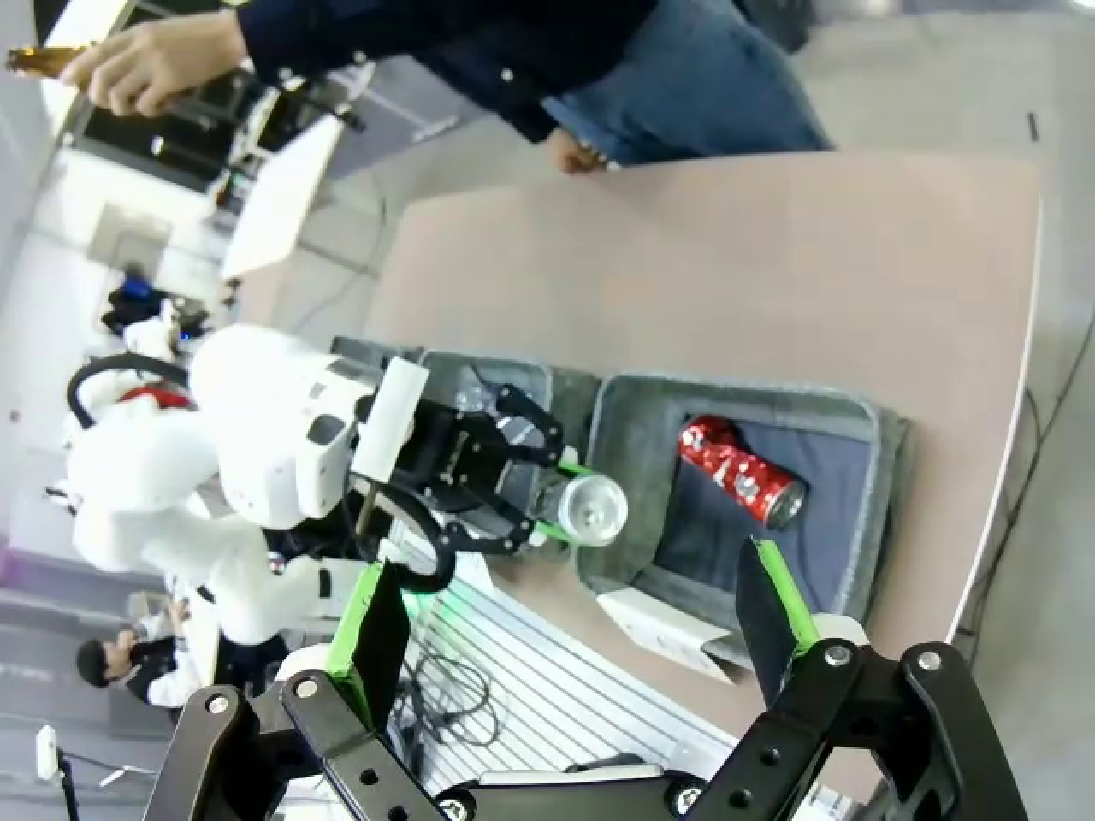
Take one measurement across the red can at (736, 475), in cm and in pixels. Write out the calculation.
Real span ≈ 4.4 cm
Endpoints: (724, 491), (754, 453)
Apparent span = √((754 - 724)² + (491 - 453)²) = 48 px
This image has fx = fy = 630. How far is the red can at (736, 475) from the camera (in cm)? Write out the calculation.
Distance = focal length × real span / apparent span = 630 × 4.4 / 48 = 57.8 cm
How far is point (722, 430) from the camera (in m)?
0.583
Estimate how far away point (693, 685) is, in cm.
57.8
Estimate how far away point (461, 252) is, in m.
1.078
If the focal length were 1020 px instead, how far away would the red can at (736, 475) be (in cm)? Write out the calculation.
Distance = focal length × real span / apparent span = 1020 × 4.4 / 48 = 93.5 cm
